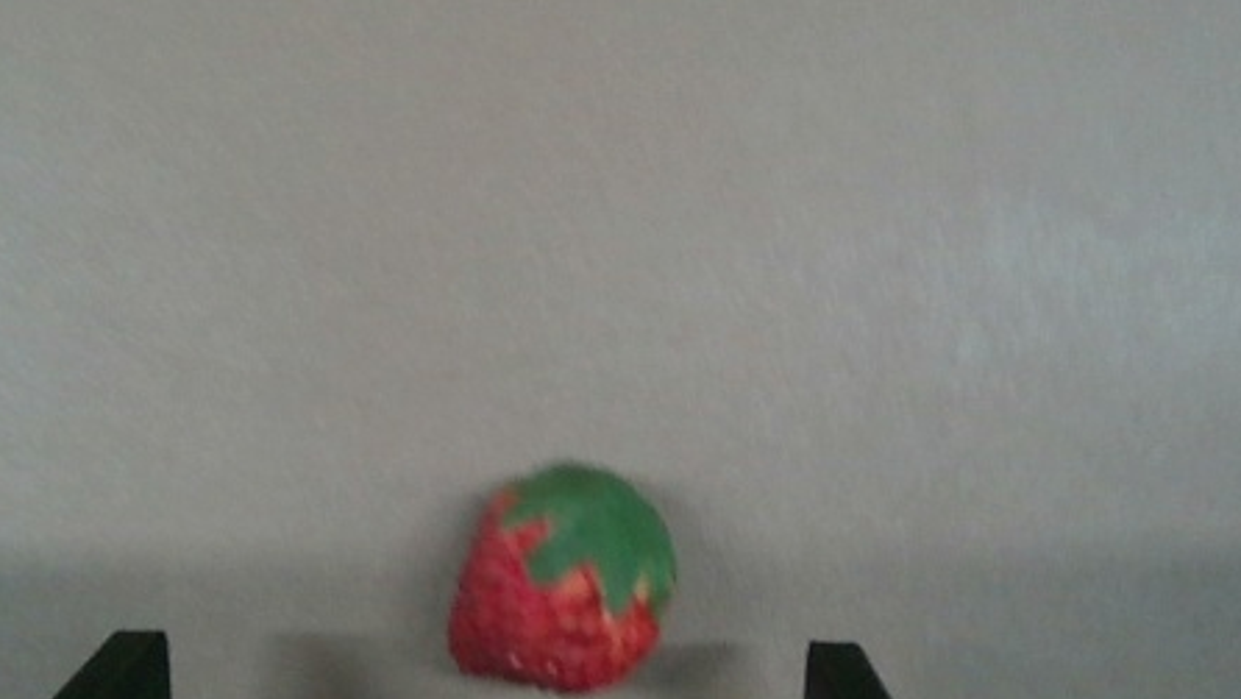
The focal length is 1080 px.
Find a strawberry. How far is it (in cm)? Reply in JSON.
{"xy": [569, 575], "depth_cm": 15.2}
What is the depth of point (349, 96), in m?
0.18
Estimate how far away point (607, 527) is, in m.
0.16
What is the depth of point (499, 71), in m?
0.18
